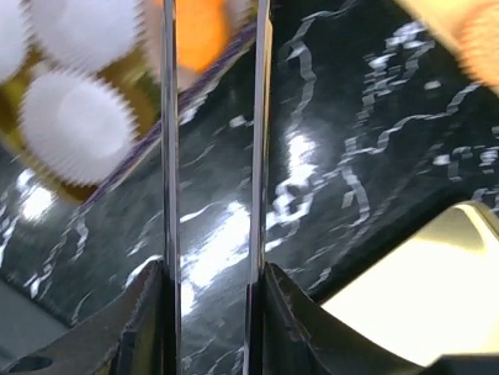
If the gold tin at (456, 290) were dragged vertically to the bottom of the photo, would the bottom-right quarter contain it?
yes
Which side edge of the frame is the gold tin at (456, 290) closest to: right or left?
right
